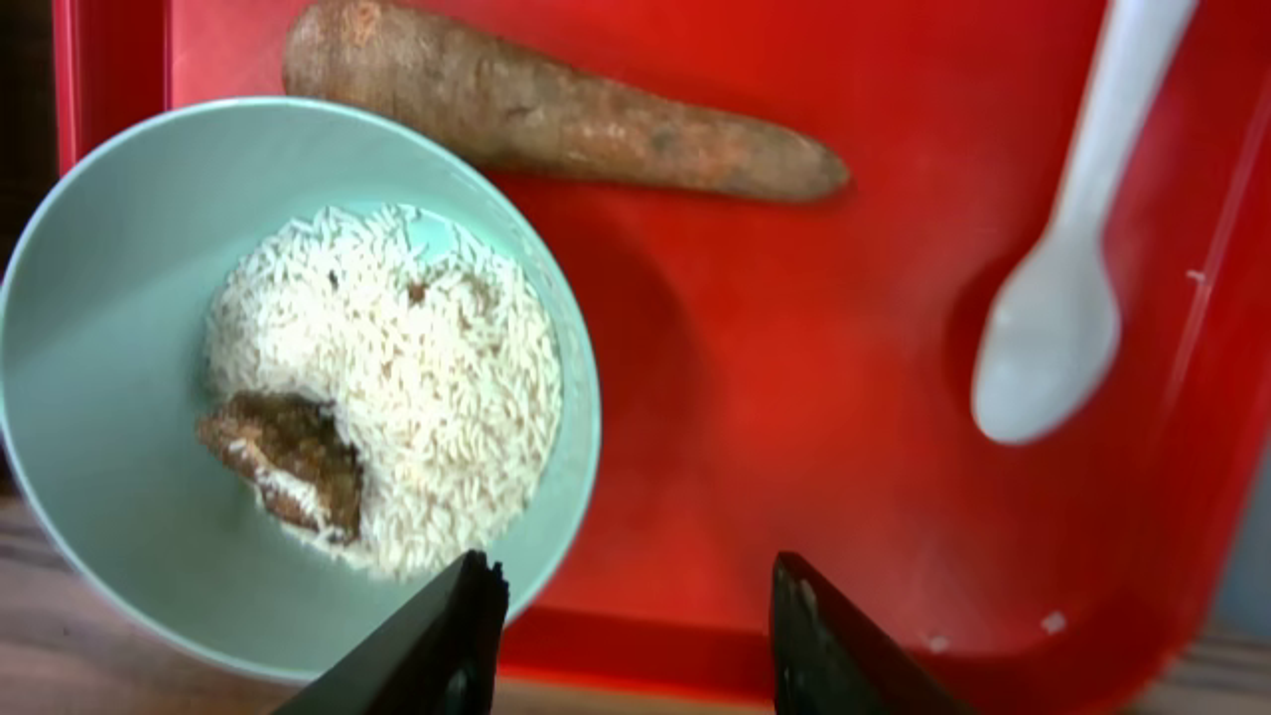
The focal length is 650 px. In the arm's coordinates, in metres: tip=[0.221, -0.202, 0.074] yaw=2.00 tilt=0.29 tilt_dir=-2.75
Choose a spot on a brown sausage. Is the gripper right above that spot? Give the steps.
Brown sausage: pixel (557, 112)
Going straight down, the gripper lands at: (628, 430)
Error right in the image ~ -0.016 m
Error up in the image ~ 0.079 m
Image right, in the arm's axes = (cos(yaw), sin(yaw)) = (cos(2.00), sin(2.00)) = (-0.416, 0.909)
Image up, in the arm's axes = (-sin(yaw), cos(yaw)) = (-0.909, -0.416)
Move = error right * image right + error up * image up = -0.016 * (-0.416, 0.909) + 0.079 * (-0.909, -0.416) = (-0.065, -0.047) m
Target = tip + move = (0.221, -0.202) + (-0.065, -0.047) = (0.156, -0.249) m
Length of the move = sqrt((-0.065)**2 + (-0.047)**2) = 0.080 m
Lined up (within 0.02 m)? 0.080 >= 0.02, so no
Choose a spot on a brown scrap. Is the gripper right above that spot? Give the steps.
Brown scrap: pixel (288, 461)
Going straight down, the gripper lands at: (628, 430)
Error right in the image ~ -0.080 m
Error up in the image ~ -0.001 m
Image right, in the arm's axes = (cos(yaw), sin(yaw)) = (cos(2.00), sin(2.00)) = (-0.416, 0.909)
Image up, in the arm's axes = (-sin(yaw), cos(yaw)) = (-0.909, -0.416)
Move = error right * image right + error up * image up = -0.080 * (-0.416, 0.909) + (-0.001) * (-0.909, -0.416) = (0.034, -0.072) m
Target = tip + move = (0.221, -0.202) + (0.034, -0.072) = (0.255, -0.274) m
Length of the move = sqrt(0.034**2 + (-0.072)**2) = 0.080 m
Lined up (within 0.02 m)? 0.080 >= 0.02, so no
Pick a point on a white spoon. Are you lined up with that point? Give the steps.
White spoon: pixel (1065, 298)
Going straight down, the gripper lands at: (628, 430)
Error right in the image ~ 0.115 m
Error up in the image ~ 0.038 m
Image right, in the arm's axes = (cos(yaw), sin(yaw)) = (cos(2.00), sin(2.00)) = (-0.416, 0.909)
Image up, in the arm's axes = (-sin(yaw), cos(yaw)) = (-0.909, -0.416)
Move = error right * image right + error up * image up = 0.115 * (-0.416, 0.909) + 0.038 * (-0.909, -0.416) = (-0.082, 0.089) m
Target = tip + move = (0.221, -0.202) + (-0.082, 0.089) = (0.139, -0.113) m
Length of the move = sqrt((-0.082)**2 + 0.089**2) = 0.121 m
Lined up (within 0.02 m)? 0.121 >= 0.02, so no
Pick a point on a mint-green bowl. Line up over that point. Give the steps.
Mint-green bowl: pixel (120, 398)
Going straight down, the gripper lands at: (628, 430)
Error right in the image ~ -0.121 m
Error up in the image ~ 0.014 m
Image right, in the arm's axes = (cos(yaw), sin(yaw)) = (cos(2.00), sin(2.00)) = (-0.416, 0.909)
Image up, in the arm's axes = (-sin(yaw), cos(yaw)) = (-0.909, -0.416)
Move = error right * image right + error up * image up = -0.121 * (-0.416, 0.909) + 0.014 * (-0.909, -0.416) = (0.038, -0.116) m
Target = tip + move = (0.221, -0.202) + (0.038, -0.116) = (0.259, -0.318) m
Length of the move = sqrt(0.038**2 + (-0.116)**2) = 0.122 m
Lined up before the move (within 0.02 m)? 0.122 >= 0.02, so no
